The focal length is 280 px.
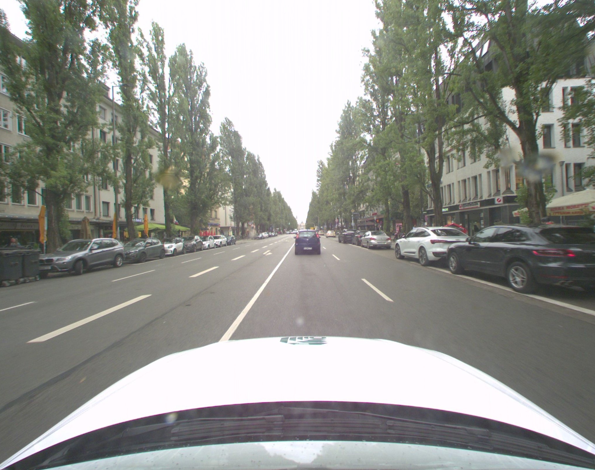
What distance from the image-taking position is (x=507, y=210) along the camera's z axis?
24243mm

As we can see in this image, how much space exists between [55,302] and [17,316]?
1.32m

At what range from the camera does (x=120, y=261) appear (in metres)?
16.1

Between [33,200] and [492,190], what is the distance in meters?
41.7

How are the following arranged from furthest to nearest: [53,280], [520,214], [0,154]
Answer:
1. [0,154]
2. [520,214]
3. [53,280]

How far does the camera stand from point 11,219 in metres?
22.7

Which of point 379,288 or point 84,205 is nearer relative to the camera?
point 379,288

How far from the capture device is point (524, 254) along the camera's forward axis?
631 cm

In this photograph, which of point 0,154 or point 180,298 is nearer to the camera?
point 180,298

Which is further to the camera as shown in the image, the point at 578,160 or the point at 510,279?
the point at 578,160

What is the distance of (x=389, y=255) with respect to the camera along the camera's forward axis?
1623 cm

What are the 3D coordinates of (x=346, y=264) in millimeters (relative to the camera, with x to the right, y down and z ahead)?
(2173, 1271, 12397)

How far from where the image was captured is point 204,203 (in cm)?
4412

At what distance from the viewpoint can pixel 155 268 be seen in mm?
14144

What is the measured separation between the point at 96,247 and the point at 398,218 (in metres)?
50.8

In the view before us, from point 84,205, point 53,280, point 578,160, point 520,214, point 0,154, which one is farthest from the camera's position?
point 84,205

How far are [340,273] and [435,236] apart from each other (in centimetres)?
425

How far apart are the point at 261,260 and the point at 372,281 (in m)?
8.11

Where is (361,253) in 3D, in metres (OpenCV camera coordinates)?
(4.04, 1.14, 17.81)

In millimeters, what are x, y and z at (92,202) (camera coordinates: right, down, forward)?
(-22797, -3588, 31608)

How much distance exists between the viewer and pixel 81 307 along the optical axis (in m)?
6.35

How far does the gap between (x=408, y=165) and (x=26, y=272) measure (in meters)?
21.9

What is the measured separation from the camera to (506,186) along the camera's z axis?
80.6 feet
